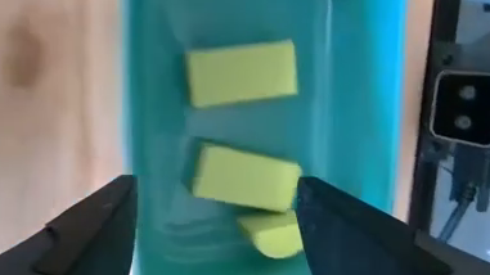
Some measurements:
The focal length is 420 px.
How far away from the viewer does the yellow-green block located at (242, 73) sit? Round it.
23 cm from the camera.
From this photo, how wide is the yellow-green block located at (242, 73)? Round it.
Approximately 3 cm.
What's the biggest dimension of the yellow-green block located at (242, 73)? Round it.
6 cm, roughly.
